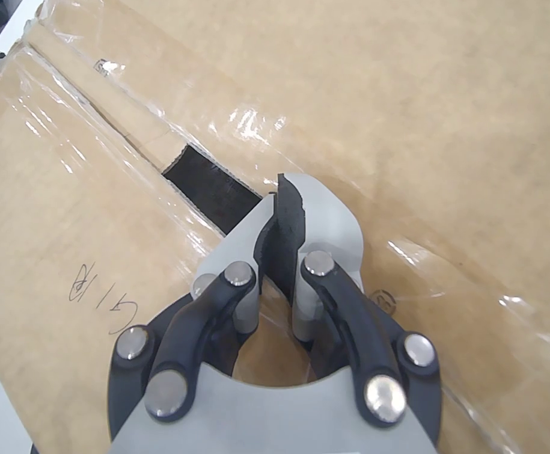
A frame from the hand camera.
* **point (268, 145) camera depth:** 164 mm
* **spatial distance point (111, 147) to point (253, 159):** 101 mm
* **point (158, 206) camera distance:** 172 mm
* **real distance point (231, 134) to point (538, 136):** 167 mm
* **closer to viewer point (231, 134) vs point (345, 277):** point (345, 277)
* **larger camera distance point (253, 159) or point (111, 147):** point (111, 147)
